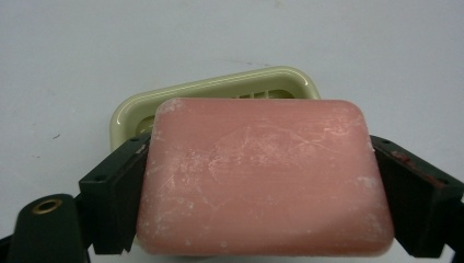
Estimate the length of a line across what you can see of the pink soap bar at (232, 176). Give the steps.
Physical size ≈ 7.3 cm
Opposite edges: (145, 176), (379, 176)
Apparent size = 379 − 145 = 234 px
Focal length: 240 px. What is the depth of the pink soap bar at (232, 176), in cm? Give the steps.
Depth = focal length × physical size ÷ apparent size = 240 × 7.3 ÷ 234 = 7.5 cm
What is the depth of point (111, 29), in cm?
20.1
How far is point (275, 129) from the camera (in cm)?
7.8
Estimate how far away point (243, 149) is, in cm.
7.5
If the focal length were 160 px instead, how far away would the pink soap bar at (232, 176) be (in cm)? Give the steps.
Depth = focal length × physical size ÷ apparent size = 160 × 7.3 ÷ 234 = 5.0 cm
